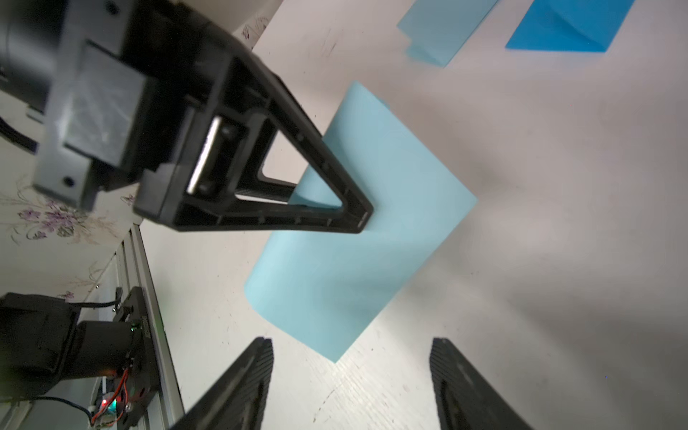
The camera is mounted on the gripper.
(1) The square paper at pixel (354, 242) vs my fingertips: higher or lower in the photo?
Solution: Higher.
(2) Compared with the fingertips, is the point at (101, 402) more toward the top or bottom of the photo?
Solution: Bottom.
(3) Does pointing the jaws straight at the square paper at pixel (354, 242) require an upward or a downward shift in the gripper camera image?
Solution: Up.
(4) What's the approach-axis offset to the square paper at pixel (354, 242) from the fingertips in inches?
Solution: 1.7 inches.
